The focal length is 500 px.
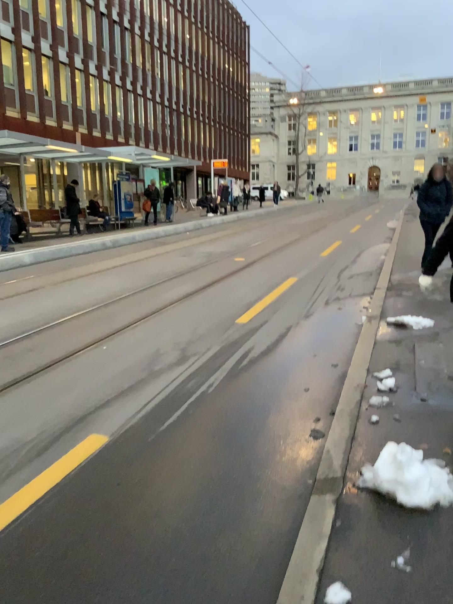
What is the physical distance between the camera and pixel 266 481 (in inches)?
105

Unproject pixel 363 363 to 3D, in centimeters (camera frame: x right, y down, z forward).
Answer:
(115, 57, 420)

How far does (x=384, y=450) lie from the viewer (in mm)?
2510

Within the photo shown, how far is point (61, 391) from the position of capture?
159 inches

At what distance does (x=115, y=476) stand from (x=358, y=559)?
4.53 ft

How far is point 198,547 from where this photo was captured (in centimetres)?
219

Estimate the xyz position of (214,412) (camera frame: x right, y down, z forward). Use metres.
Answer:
(-0.08, 0.83, 3.54)

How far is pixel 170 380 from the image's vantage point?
4.23 meters

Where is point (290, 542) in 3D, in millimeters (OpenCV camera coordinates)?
(282, 1079, 2191)

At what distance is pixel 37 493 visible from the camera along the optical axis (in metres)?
2.62

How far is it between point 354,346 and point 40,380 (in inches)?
113

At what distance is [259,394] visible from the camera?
12.6ft

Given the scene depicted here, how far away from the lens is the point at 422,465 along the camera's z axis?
7.87ft

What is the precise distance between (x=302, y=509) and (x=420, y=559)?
0.60m

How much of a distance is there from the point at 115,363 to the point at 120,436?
1571 mm

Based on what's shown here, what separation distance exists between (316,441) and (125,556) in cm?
134

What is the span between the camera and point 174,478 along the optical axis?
273 cm
